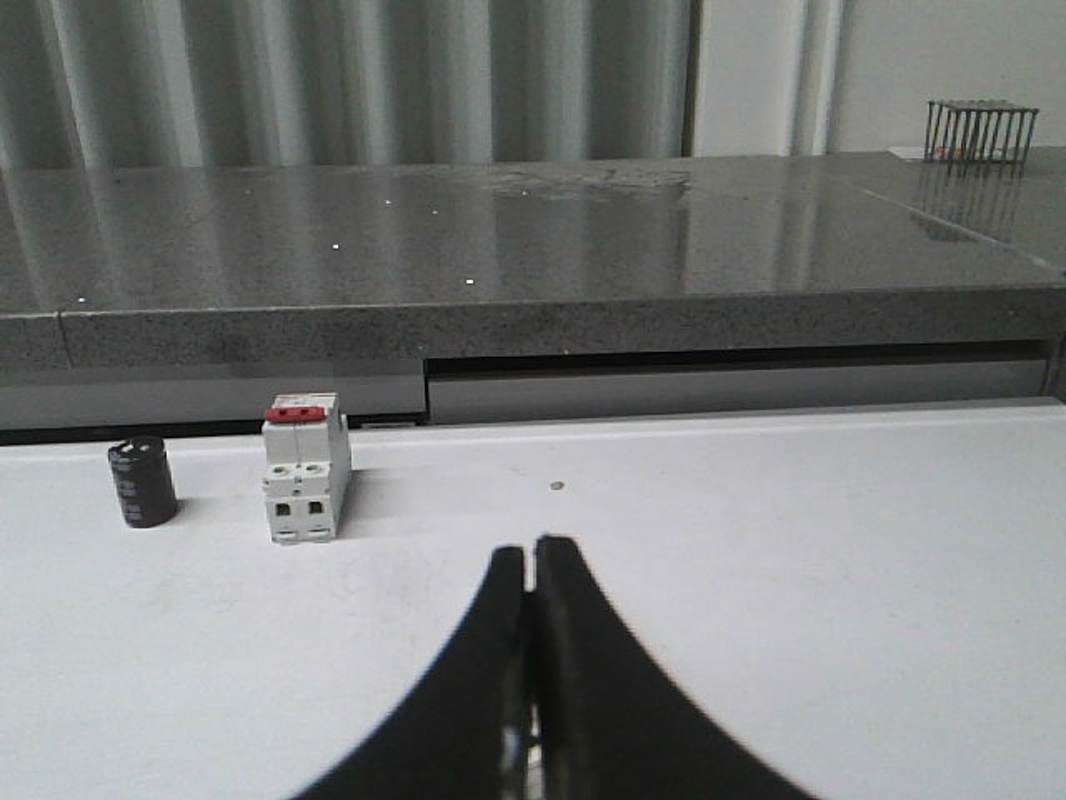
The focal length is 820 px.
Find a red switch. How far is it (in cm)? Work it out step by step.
Position in the image: (303, 472)
Edge pixels: (306, 394), (306, 540)
Span in pixels = 540 - 394 = 146 px
True span ≈ 8.3 cm
Distance from the camera = focal length · true span / span in pixels = 820 · 8.3 / 146 = 46.6 cm
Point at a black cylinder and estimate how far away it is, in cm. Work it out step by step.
Position in the image: (142, 480)
Edge pixels: (133, 439), (154, 525)
Span in pixels = √((154 - 133)² + (525 - 439)²) = 89 px
True span ≈ 5.1 cm
Distance from the camera = focal length · true span / span in pixels = 820 · 5.1 / 89 = 47.0 cm
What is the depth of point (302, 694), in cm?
36.2
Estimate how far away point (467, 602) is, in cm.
41.7
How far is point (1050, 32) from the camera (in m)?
1.09
